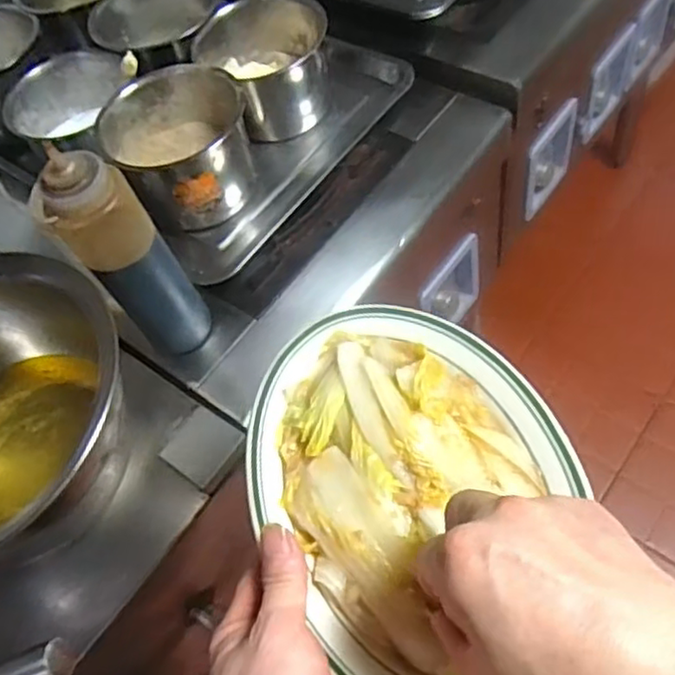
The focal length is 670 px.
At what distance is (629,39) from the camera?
108.1 centimetres

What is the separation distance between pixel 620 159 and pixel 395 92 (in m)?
1.112

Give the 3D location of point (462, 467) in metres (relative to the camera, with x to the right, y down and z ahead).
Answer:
(0.069, 0.072, 0.370)

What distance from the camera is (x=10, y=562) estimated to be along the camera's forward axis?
22.48 inches

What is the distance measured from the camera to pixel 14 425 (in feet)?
2.207

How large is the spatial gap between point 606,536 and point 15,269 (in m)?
0.512

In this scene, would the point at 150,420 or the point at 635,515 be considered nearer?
the point at 150,420

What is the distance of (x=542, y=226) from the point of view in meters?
1.655

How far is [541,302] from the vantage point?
154.6 cm

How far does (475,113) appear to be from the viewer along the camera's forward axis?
0.817m

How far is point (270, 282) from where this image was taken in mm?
746

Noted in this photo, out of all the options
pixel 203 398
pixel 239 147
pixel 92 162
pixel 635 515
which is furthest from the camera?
pixel 635 515

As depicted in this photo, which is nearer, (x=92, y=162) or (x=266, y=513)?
(x=266, y=513)

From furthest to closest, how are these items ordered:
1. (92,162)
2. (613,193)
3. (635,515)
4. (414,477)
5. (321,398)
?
(613,193), (635,515), (92,162), (321,398), (414,477)

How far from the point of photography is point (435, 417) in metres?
0.387

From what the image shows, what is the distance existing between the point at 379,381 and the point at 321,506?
8.3cm

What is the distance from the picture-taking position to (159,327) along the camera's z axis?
681 mm

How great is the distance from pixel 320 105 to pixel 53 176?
0.405 meters

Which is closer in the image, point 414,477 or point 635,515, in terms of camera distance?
point 414,477

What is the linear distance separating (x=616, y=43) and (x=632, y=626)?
105.0cm

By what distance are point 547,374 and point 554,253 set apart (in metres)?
0.335

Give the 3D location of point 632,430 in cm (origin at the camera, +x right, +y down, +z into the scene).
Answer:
(60.5, 19.1, 136.5)

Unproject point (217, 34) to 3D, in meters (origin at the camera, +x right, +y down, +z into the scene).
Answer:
(-0.144, -0.362, 0.803)
